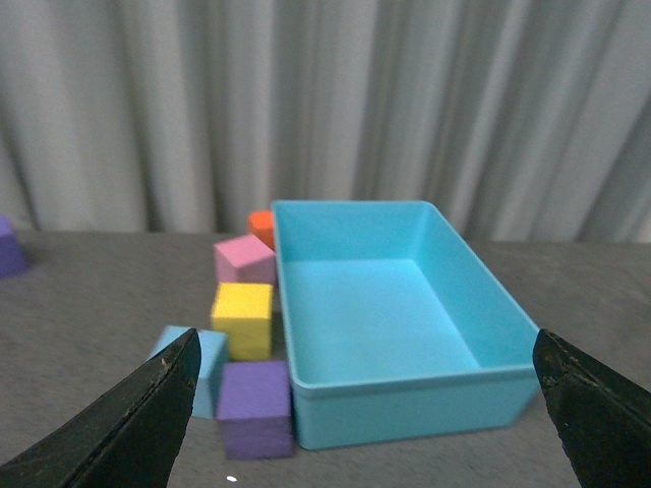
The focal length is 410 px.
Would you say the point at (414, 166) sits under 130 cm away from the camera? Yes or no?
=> yes
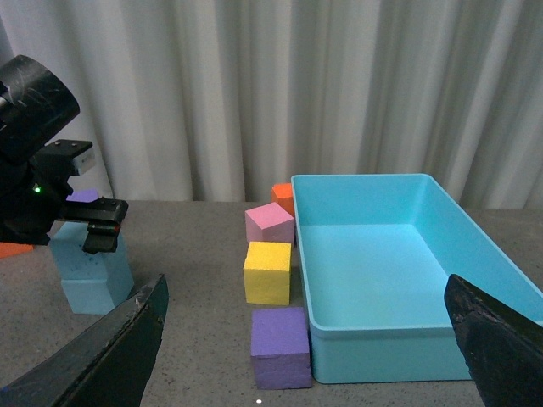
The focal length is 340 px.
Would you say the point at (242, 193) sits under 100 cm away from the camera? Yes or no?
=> yes
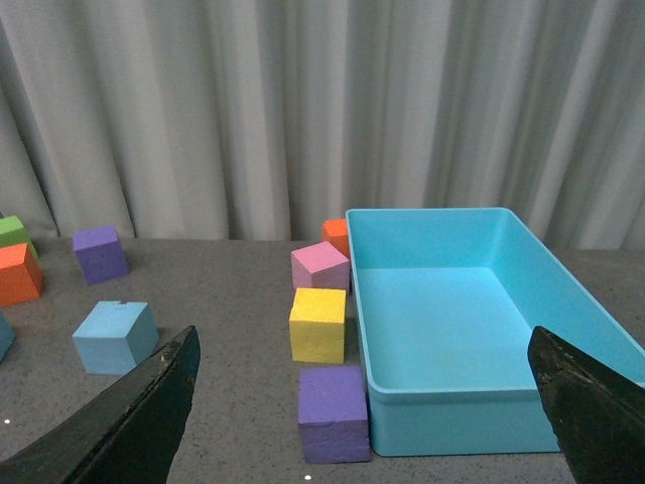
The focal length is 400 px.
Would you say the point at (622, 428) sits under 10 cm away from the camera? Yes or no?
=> yes
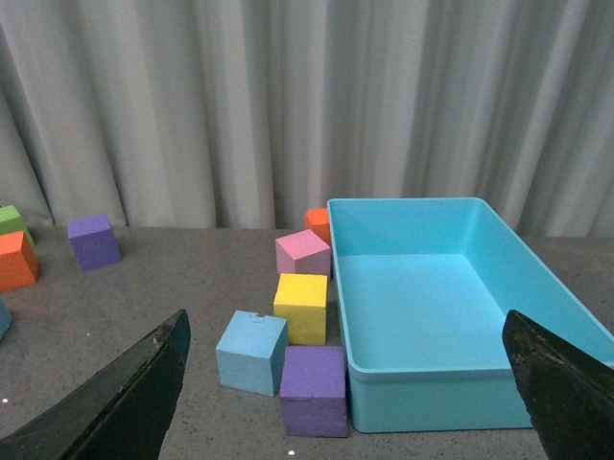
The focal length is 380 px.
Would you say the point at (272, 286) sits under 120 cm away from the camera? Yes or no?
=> yes
